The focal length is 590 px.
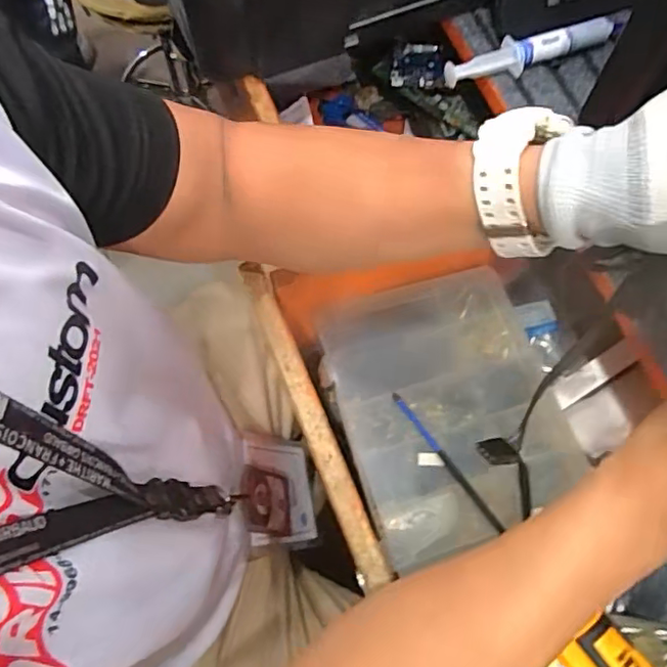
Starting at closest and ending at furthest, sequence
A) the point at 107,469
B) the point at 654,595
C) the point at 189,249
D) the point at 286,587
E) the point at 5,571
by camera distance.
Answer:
1. the point at 5,571
2. the point at 107,469
3. the point at 189,249
4. the point at 654,595
5. the point at 286,587

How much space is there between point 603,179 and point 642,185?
0.02 m

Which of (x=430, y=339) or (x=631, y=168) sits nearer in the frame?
(x=631, y=168)

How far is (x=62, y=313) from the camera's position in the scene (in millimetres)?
274

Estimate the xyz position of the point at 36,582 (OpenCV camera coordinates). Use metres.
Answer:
(-0.126, 0.106, 0.249)

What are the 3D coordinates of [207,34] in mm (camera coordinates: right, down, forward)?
(-99, -234, 461)

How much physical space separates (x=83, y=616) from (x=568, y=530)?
246mm

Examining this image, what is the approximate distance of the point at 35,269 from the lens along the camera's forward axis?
257 millimetres

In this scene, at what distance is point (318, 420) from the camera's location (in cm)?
41.4

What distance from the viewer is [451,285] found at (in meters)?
0.56

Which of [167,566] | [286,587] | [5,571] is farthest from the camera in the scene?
[286,587]

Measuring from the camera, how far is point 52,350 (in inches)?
10.61

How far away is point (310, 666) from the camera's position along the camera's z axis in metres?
0.31

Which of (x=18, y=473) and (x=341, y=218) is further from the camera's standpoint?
(x=341, y=218)

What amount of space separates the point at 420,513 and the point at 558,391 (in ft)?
0.59

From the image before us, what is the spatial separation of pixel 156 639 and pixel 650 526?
0.888 feet

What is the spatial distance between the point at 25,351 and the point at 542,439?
42.9cm

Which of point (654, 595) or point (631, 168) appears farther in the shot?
point (654, 595)

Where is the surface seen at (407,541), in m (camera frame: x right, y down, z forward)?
(0.059, 0.165, 0.467)

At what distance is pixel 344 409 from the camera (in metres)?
0.51

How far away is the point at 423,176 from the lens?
0.32 metres

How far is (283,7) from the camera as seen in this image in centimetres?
45.7

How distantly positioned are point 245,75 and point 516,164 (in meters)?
0.31
